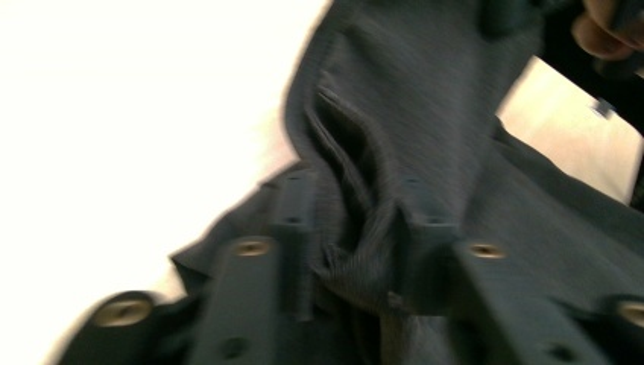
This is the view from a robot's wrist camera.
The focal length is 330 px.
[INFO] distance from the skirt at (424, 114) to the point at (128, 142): 16.8cm
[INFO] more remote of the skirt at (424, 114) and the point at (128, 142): the point at (128, 142)
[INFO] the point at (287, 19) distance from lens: 31.8cm
